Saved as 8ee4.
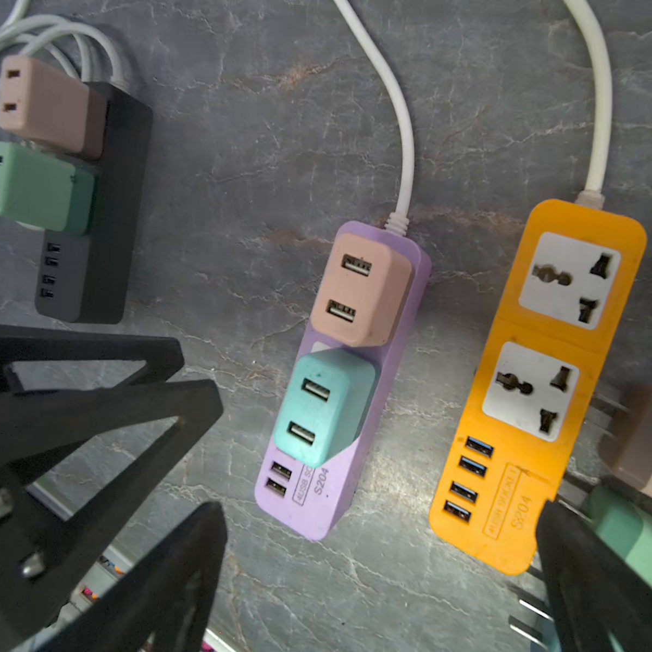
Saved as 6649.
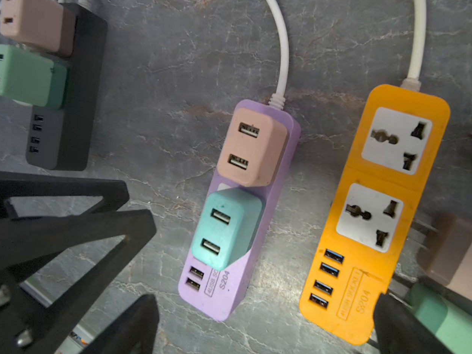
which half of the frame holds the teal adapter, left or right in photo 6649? left
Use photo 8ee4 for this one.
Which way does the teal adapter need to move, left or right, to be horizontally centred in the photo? right
